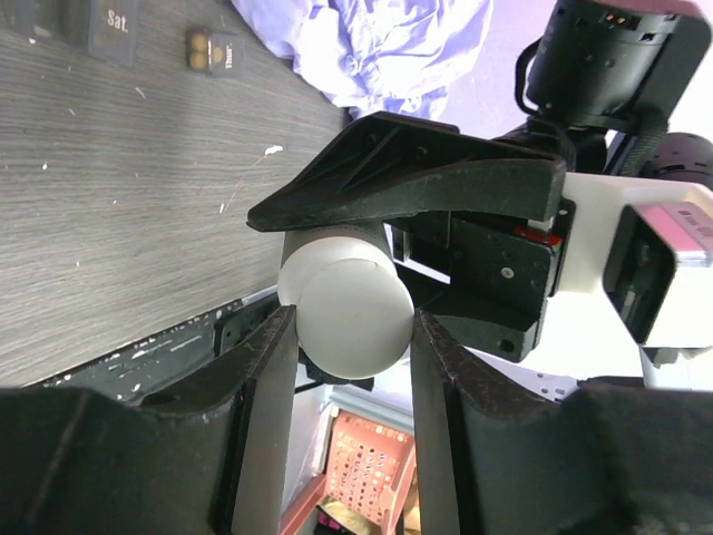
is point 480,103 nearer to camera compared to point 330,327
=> No
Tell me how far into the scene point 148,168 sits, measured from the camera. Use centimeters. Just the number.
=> 29.3
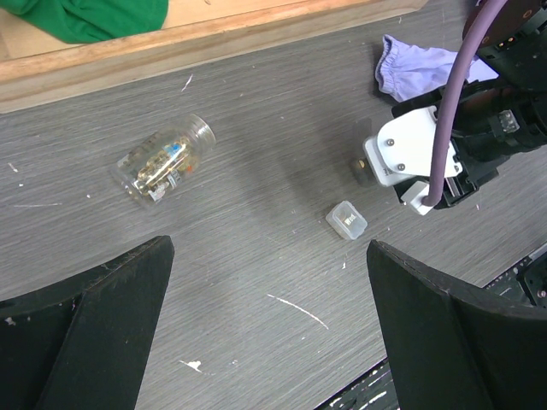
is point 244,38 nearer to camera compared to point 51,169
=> No
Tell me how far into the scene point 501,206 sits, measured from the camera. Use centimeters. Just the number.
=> 48.5
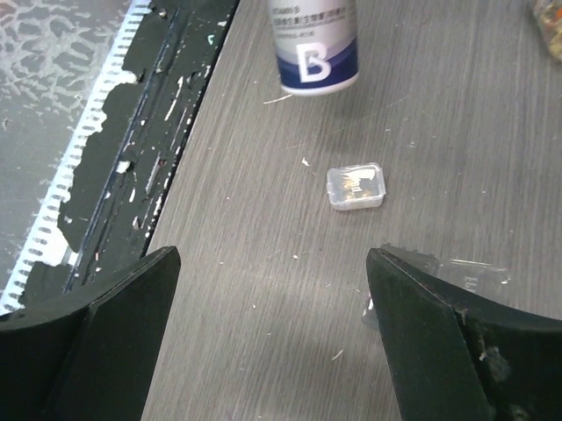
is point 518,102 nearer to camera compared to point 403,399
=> No
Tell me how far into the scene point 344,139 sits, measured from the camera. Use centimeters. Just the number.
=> 28.6
